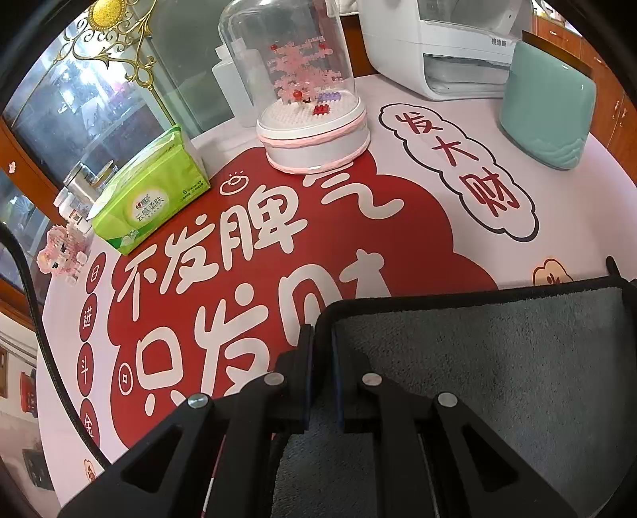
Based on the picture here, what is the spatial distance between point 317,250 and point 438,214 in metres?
0.09

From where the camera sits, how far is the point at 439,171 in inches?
7.07

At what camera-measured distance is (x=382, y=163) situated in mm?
197

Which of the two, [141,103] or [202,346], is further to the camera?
[141,103]

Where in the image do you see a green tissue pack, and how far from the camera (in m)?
[151,195], 0.196 m

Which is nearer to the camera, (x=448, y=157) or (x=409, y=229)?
(x=409, y=229)

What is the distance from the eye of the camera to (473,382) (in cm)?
9.5

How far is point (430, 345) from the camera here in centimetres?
11.2

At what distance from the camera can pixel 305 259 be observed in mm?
167

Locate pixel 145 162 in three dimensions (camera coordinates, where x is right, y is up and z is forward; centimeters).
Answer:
(-16.9, 10.6, 18.2)

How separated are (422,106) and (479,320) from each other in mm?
267

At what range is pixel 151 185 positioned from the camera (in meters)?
0.19

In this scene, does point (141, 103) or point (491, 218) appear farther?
point (141, 103)

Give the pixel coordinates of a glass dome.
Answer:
(307,80)

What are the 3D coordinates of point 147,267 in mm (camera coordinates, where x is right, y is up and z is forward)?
(-172, 3, 206)

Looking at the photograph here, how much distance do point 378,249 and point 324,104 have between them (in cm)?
13.5

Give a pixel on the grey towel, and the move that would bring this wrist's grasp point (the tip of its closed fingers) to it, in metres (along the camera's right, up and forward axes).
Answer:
(498,379), offset (0.093, -0.021, -0.039)

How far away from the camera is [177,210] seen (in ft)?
0.74

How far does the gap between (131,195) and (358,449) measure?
0.27 metres

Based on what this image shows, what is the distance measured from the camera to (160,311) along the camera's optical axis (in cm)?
17.6
